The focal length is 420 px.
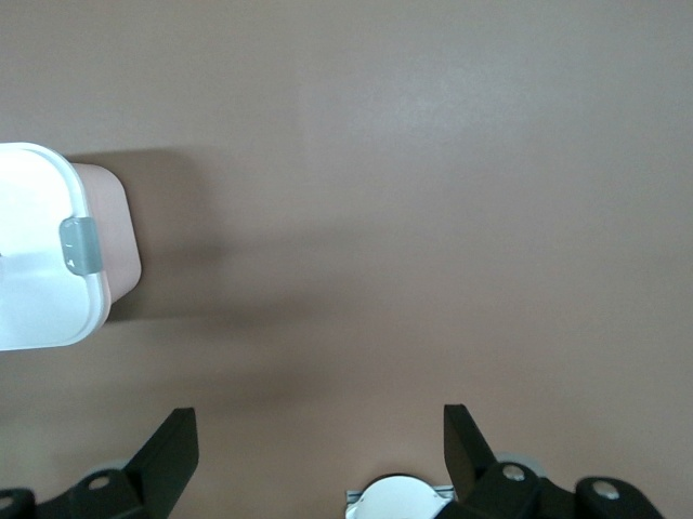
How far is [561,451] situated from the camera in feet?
2.263

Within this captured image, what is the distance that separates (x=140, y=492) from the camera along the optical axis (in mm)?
111

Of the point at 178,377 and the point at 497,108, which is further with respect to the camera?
the point at 178,377

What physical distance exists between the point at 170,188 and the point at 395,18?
0.394 m

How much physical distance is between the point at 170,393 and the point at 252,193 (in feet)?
1.199

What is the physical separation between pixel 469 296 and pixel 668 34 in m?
0.431

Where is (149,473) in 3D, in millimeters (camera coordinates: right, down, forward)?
(-55, 59, 115)

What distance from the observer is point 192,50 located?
0.569 metres

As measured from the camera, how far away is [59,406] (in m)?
0.708

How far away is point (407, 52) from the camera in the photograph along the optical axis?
1.835 feet

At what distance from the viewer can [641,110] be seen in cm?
56.4

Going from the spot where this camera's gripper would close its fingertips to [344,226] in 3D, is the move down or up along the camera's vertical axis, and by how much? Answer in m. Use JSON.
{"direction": "up", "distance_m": 0.111}

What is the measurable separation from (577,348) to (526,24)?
0.476 m

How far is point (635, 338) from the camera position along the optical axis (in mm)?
639

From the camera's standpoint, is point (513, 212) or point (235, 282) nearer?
point (513, 212)

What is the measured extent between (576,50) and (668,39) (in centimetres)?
11.6

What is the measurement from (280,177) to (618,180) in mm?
479

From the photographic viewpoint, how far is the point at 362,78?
56.9 centimetres

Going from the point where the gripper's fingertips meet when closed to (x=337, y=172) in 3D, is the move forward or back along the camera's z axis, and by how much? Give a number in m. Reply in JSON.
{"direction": "forward", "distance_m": 0.436}

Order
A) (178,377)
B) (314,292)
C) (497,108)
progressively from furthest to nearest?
(178,377), (314,292), (497,108)

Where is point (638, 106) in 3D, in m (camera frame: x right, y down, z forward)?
(0.392, -0.210, 0.563)

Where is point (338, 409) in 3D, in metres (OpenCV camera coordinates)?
(-0.018, 0.244, 0.689)

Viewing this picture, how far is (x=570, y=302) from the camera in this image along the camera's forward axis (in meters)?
0.630

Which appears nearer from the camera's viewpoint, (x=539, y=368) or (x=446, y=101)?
(x=446, y=101)

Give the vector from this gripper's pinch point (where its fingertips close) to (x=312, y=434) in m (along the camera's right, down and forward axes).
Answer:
(-0.051, 0.231, 0.538)

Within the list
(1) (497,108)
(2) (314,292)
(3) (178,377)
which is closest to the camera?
(1) (497,108)

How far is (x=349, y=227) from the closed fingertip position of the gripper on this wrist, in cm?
46.7
